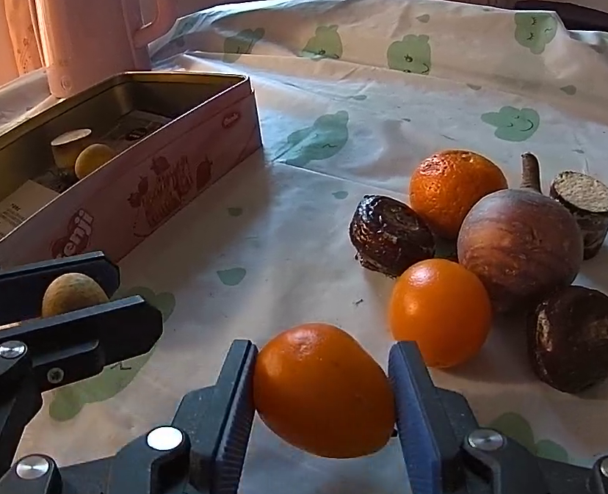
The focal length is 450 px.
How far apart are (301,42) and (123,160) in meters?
0.300

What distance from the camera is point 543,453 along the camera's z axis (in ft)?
0.382

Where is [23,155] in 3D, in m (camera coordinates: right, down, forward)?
(-0.211, -0.067, 0.287)

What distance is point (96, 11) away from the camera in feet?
1.374

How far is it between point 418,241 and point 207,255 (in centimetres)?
9.8

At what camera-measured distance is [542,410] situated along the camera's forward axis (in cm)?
12.8

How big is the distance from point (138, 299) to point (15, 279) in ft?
0.150

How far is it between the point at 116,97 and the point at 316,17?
0.224 m

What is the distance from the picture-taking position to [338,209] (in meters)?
0.229

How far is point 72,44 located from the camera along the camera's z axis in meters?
0.430

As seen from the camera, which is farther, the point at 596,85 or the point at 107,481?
the point at 596,85

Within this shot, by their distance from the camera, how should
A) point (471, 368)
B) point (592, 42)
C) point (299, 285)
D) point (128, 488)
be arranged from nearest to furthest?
point (128, 488) → point (471, 368) → point (299, 285) → point (592, 42)

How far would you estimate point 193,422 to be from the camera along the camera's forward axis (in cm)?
8.6

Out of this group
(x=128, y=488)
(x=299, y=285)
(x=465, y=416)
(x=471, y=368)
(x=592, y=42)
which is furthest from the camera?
(x=592, y=42)

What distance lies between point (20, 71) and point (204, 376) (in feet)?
3.673

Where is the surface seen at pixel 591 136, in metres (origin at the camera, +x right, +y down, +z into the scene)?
(0.209, -0.080, 0.274)

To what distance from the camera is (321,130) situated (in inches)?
11.89

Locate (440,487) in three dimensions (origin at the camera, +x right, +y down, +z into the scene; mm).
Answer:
(24, 42, 68)

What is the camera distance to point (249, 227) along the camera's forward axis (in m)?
0.224

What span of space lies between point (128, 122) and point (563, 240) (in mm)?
336

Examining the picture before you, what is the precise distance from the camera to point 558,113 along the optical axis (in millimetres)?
307

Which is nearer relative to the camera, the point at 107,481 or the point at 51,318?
the point at 107,481

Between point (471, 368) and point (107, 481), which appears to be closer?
point (107, 481)
